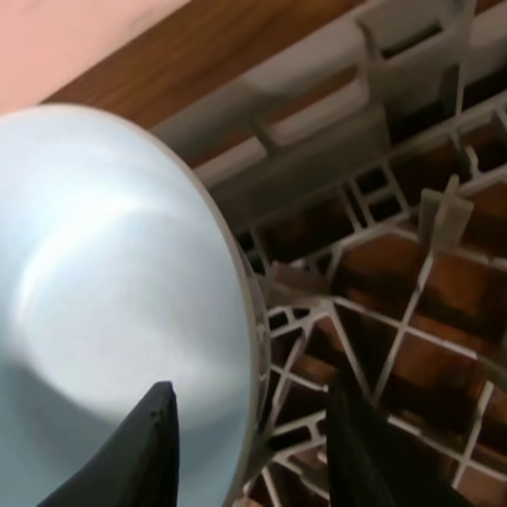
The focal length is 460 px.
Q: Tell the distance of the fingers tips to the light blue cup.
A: Around 8.9 cm, I'd say.
